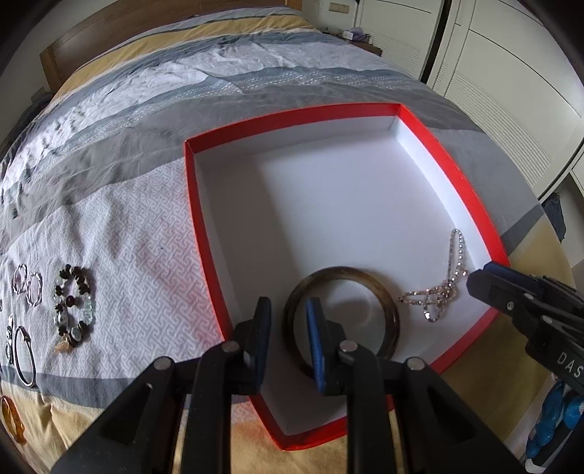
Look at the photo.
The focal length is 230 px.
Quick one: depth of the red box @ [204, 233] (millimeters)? About 130 mm.
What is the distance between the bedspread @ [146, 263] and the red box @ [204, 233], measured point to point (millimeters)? About 57 mm apart.
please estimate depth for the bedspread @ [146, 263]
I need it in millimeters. Approximately 139 mm.
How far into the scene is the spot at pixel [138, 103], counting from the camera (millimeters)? 284 mm.
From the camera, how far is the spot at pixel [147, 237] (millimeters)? The camera is 149 mm from the spot at pixel [147, 237].
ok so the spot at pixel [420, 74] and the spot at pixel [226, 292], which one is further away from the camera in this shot The spot at pixel [420, 74] is the more distant one.
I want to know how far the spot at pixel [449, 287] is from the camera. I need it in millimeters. Roughly 138 mm from the viewpoint.
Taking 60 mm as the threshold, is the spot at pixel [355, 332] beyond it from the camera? yes
